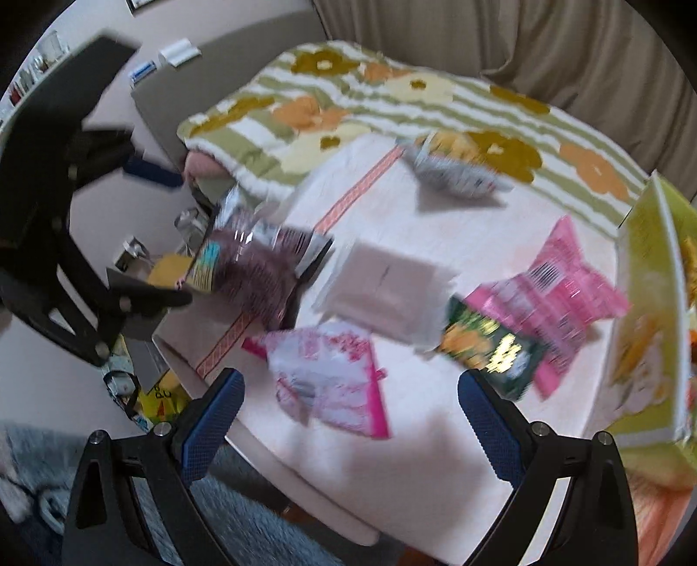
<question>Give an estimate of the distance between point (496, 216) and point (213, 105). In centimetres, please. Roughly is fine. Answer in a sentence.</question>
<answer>Measured in 3D, the distance from point (496, 216) to point (213, 105) is 119 centimetres.</answer>
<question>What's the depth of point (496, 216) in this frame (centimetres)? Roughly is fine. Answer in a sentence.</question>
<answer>From the lens, point (496, 216) is about 26 centimetres away.</answer>
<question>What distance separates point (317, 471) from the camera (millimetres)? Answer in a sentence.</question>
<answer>The z-distance from the camera to point (317, 471) is 171 millimetres.</answer>
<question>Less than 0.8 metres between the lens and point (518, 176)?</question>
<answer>yes</answer>
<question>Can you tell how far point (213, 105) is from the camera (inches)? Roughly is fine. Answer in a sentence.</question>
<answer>In this image, the depth of point (213, 105) is roughly 32 inches.</answer>
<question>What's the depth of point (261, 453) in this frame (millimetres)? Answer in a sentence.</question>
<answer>The distance from the camera to point (261, 453) is 175 millimetres.</answer>
